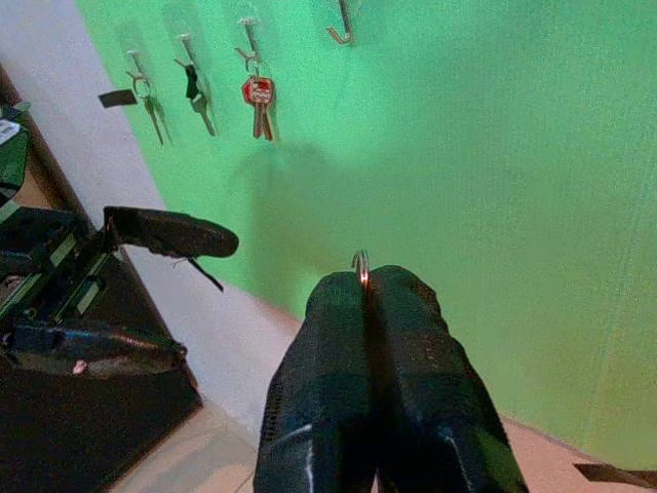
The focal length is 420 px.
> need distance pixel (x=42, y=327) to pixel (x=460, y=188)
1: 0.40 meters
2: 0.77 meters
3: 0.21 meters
3
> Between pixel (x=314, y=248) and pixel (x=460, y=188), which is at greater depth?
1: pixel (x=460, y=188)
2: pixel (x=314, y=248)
2
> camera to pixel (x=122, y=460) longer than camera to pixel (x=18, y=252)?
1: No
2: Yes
2
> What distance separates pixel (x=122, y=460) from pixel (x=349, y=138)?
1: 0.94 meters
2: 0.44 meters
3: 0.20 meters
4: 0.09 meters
1
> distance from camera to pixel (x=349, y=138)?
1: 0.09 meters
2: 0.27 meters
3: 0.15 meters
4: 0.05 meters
2
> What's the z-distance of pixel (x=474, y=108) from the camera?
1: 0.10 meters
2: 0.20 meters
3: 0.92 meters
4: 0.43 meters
2
